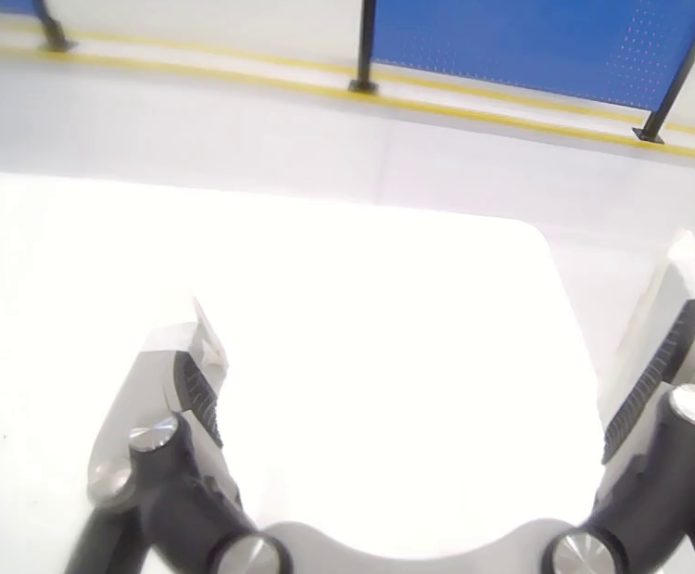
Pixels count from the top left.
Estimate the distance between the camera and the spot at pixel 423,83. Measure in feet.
6.7 ft.
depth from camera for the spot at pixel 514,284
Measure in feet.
1.3 ft.
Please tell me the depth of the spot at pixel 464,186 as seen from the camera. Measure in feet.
5.3 ft.
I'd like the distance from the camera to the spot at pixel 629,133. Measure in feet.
6.5 ft.
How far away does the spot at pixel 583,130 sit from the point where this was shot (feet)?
6.4 ft.
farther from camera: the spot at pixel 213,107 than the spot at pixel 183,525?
Yes.
